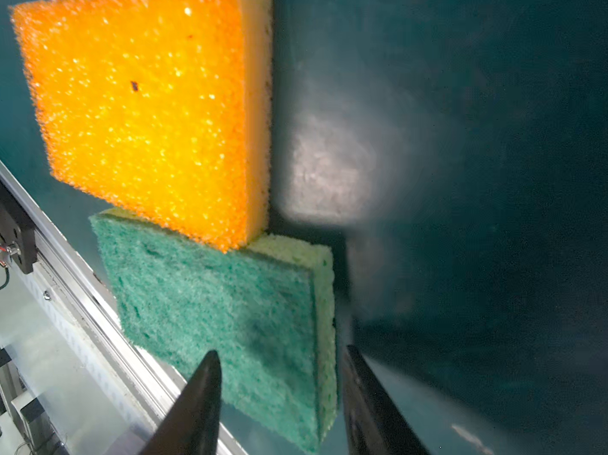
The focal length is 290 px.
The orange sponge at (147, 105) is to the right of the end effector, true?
no

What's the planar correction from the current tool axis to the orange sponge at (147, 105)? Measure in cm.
left 3.8 cm, up 7.4 cm

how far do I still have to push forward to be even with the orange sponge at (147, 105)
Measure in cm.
about 2.5 cm

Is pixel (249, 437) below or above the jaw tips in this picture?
below

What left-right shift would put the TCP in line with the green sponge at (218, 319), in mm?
left 20 mm

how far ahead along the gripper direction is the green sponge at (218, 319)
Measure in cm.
about 1.2 cm

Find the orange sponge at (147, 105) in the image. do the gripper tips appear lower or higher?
lower

